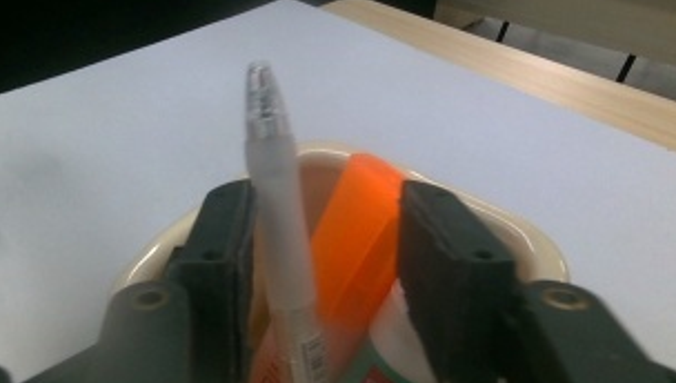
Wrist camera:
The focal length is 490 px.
1. From this vantage point, how far off is pixel (201, 128), in millimeters? Roughly is fine.
343
2. What's the distance to pixel (450, 168) from the camera position, in millimeters? Roughly is fine.
304
3. Along the viewing direction, how far away is pixel (21, 41), in millimeters? Roughly is fine.
701
